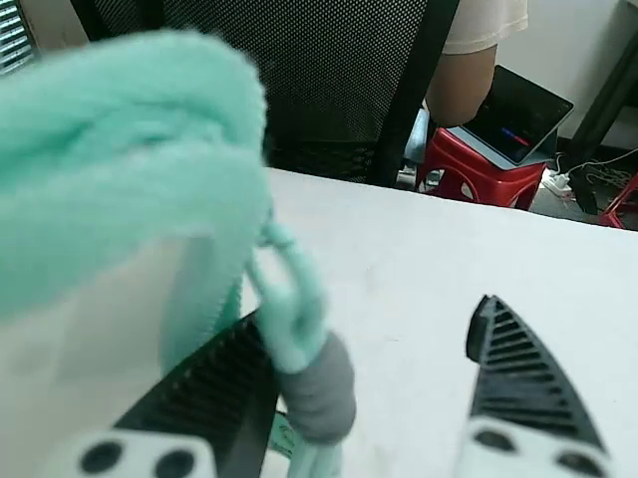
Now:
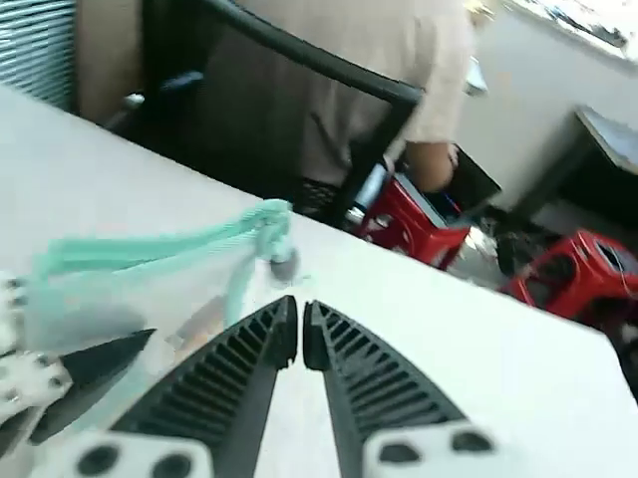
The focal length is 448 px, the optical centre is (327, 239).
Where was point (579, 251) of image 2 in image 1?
out of view
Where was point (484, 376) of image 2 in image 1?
out of view
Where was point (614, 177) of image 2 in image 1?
out of view
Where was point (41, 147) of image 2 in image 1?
out of view
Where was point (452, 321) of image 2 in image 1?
[603, 291]
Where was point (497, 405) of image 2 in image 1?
out of view
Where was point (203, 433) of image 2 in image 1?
on the gripper
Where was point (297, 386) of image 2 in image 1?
[392, 474]
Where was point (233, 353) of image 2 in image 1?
on the gripper
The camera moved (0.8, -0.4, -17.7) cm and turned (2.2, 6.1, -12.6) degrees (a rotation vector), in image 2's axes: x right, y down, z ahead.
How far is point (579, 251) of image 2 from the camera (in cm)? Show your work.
Same point in image 1: out of view, so can't triangulate
Depth ≈ 165.5 cm
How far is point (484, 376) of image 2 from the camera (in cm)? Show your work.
Same point in image 1: out of view, so can't triangulate
Depth ≈ 49.7 cm
